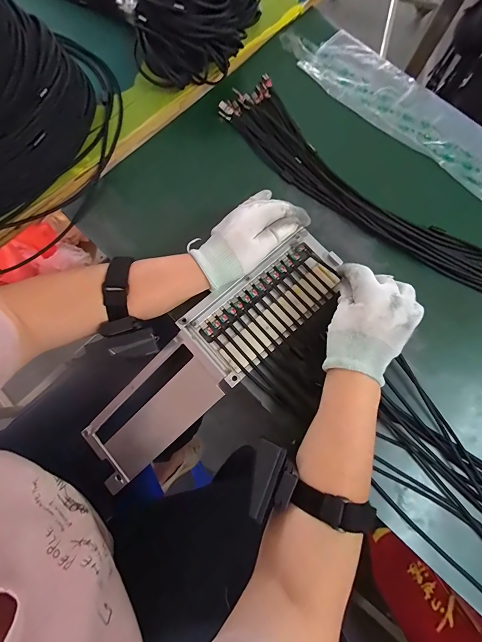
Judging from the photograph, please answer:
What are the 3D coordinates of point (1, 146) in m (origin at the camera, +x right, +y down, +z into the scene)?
(-0.264, -0.193, 0.337)

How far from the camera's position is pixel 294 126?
450 mm

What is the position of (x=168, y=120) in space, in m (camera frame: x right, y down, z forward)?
(-0.102, -0.281, 0.436)

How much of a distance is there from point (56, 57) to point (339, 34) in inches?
15.82

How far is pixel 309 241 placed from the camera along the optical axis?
0.404 metres

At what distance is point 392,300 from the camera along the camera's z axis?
0.307 meters

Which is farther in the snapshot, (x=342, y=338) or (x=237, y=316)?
(x=237, y=316)

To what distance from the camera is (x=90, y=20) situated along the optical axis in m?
0.491

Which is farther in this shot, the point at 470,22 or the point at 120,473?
the point at 470,22

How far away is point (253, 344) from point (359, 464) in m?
0.160

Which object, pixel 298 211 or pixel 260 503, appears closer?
pixel 260 503

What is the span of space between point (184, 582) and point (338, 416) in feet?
0.994

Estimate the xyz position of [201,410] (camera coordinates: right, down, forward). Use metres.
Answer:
(-0.046, 0.102, 0.362)

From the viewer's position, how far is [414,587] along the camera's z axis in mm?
571

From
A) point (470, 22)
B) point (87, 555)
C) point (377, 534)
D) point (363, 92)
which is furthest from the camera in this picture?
point (377, 534)

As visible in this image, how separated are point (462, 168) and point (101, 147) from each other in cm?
49.0

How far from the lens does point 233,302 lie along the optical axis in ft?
1.246

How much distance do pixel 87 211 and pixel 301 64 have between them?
0.379m

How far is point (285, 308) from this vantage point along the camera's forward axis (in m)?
0.382

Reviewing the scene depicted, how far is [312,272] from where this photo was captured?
1.289ft

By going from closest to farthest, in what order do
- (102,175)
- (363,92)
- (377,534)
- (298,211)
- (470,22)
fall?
(298,211), (102,175), (363,92), (470,22), (377,534)

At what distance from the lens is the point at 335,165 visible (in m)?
0.493

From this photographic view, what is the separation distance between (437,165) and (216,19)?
346 mm
